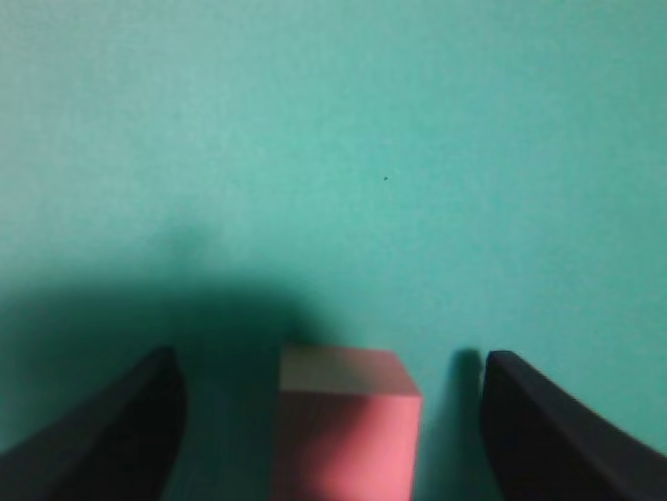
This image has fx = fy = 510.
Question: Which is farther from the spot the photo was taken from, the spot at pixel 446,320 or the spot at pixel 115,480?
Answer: spot at pixel 446,320

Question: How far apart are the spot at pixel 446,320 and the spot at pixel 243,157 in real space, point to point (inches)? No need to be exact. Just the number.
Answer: 3

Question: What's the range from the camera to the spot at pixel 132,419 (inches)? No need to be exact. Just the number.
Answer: 4

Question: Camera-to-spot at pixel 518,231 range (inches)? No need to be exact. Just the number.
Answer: 5

